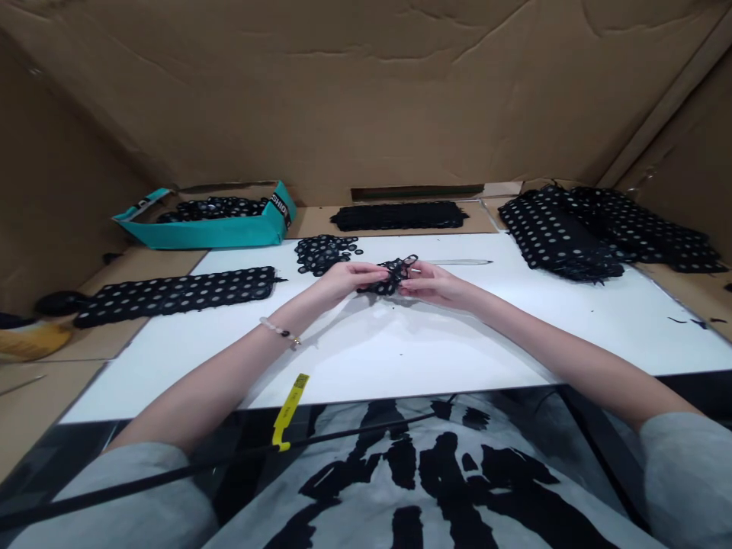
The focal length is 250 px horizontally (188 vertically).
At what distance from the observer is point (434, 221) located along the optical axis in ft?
1.821

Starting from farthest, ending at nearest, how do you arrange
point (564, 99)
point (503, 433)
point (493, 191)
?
1. point (493, 191)
2. point (564, 99)
3. point (503, 433)

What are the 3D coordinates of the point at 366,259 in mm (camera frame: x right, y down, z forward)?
(3, -40, 507)

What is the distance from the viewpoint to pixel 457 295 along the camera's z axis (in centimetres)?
33.2

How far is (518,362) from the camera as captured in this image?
0.303 m

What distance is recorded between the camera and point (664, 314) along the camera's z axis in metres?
0.329

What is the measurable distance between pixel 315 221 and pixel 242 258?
0.201 m

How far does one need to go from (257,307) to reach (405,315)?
25.4cm

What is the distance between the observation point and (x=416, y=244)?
534 mm

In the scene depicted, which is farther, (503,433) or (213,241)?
(213,241)

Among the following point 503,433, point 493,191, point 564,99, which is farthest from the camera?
point 493,191

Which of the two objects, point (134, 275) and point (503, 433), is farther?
point (134, 275)

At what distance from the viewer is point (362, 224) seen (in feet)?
1.894

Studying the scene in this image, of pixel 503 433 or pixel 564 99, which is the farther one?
pixel 564 99

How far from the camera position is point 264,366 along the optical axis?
0.316 meters

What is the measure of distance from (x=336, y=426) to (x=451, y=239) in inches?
19.36

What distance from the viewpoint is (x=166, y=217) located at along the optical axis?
615mm

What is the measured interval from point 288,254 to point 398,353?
35.5 cm

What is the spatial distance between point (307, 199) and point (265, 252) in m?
0.239

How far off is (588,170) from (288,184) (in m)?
0.766

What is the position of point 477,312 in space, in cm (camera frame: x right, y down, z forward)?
(16.0, 7.2, 33.5)

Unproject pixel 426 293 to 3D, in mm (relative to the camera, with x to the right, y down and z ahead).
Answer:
(95, 39, 376)

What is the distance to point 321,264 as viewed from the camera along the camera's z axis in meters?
0.483
